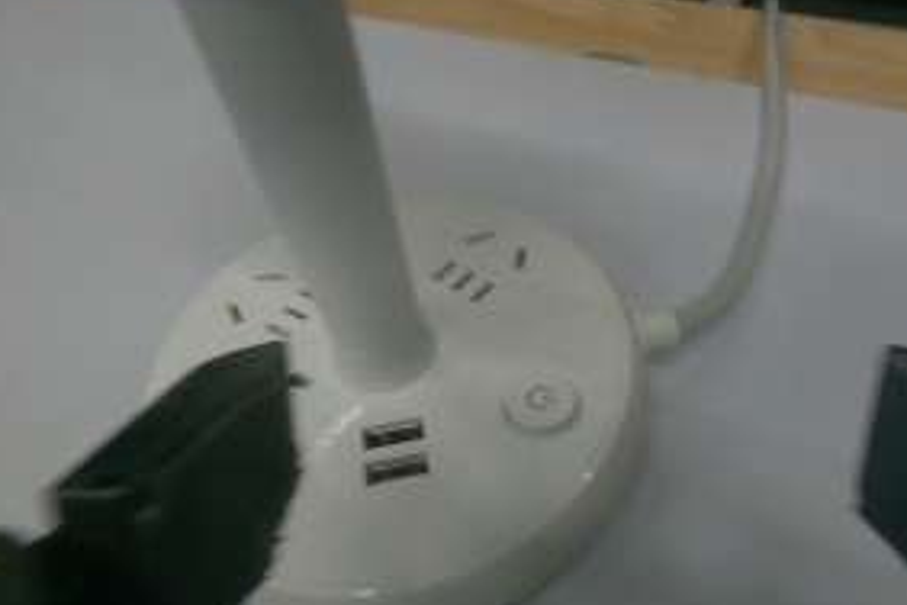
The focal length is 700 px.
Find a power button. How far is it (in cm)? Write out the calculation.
Position in the image: (545, 403)
Edge pixels: (506, 405), (577, 405)
Size in the image = 577 − 506 = 71 px
Physical size ≈ 1.5 cm
Depth = focal length × physical size ÷ size in the image = 700 × 1.5 ÷ 71 = 14.8 cm
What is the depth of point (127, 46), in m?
0.329
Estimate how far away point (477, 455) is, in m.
0.147
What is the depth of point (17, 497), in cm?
18.2
